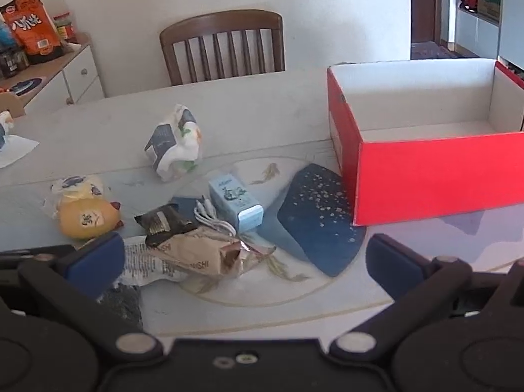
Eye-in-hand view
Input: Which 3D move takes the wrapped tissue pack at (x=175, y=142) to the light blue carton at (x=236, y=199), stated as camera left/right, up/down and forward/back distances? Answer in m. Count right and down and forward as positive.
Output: (0.082, 0.065, -0.075)
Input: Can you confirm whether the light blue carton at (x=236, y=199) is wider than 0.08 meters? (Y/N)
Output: N
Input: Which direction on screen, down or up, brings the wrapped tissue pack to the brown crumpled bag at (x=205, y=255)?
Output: down
